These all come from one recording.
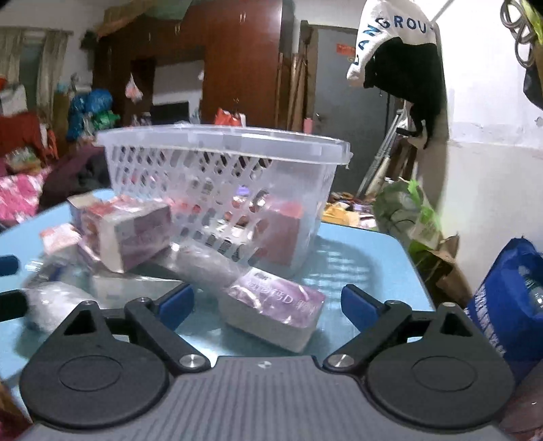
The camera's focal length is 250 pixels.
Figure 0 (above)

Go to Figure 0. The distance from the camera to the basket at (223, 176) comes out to 0.2m.
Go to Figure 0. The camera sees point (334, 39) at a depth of 2.0m.
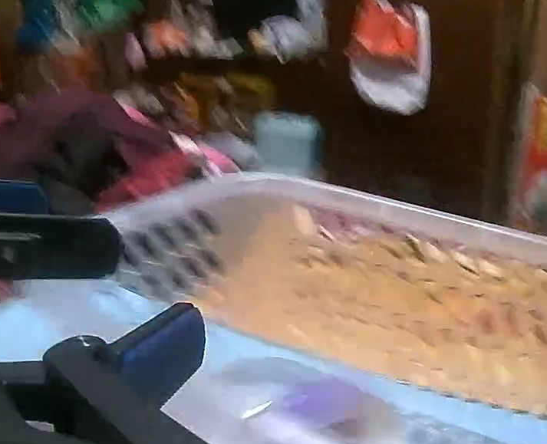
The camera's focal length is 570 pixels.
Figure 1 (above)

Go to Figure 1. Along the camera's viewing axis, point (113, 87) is 3.1m out.
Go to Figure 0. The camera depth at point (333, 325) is 0.2m.
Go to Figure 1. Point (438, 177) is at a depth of 2.4m.
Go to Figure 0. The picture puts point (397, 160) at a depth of 1.5m.
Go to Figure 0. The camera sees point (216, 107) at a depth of 2.3m.
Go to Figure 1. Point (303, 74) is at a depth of 2.6m.
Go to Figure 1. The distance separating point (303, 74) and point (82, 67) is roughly 1.2m.
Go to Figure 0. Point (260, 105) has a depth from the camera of 2.2m.
